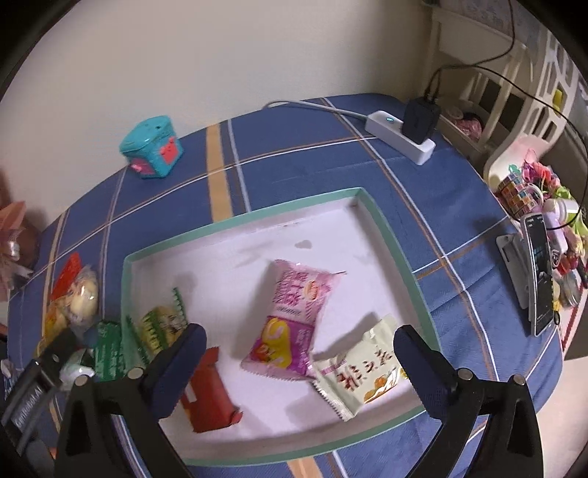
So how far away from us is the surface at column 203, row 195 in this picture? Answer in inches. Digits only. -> 10.8
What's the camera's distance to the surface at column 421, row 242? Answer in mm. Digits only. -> 233
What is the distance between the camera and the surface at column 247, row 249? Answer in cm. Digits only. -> 23.7
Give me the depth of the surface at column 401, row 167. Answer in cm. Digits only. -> 28.4
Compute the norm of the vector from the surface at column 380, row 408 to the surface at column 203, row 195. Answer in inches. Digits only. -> 12.6
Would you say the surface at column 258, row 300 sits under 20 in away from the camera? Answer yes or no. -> Yes.
